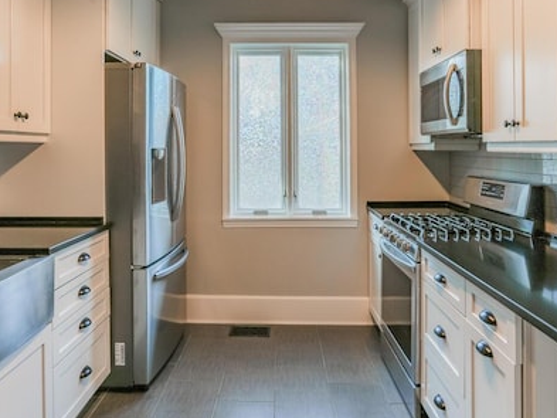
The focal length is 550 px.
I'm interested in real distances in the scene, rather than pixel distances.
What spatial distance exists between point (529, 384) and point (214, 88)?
3.23 m

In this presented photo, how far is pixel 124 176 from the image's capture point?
9.76ft

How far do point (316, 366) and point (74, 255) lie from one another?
170 cm

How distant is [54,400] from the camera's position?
7.51ft

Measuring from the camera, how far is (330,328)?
4.25 m

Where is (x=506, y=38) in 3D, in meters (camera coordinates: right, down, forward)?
(1.01, -0.75, 2.52)

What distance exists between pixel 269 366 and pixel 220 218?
129 cm

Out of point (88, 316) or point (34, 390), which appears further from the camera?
point (88, 316)

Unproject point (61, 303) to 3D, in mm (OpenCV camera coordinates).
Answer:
(-962, 421, 2400)

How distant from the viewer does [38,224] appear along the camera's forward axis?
9.76ft

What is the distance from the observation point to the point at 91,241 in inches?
109

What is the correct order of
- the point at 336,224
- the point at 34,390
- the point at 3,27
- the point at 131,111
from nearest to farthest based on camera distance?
1. the point at 34,390
2. the point at 3,27
3. the point at 131,111
4. the point at 336,224

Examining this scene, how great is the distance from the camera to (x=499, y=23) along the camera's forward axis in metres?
2.60

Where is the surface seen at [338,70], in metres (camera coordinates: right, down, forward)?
(0.46, -1.08, 4.35)

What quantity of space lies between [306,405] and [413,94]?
2370 mm

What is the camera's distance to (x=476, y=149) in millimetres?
3379

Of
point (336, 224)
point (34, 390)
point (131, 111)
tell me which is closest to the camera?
point (34, 390)

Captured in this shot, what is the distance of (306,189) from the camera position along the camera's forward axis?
4.36 metres

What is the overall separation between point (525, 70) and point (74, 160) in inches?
88.5

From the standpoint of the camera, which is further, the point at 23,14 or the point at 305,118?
the point at 305,118

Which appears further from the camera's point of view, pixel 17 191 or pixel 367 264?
pixel 367 264

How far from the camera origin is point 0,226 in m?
2.95

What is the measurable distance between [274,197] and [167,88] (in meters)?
1.37
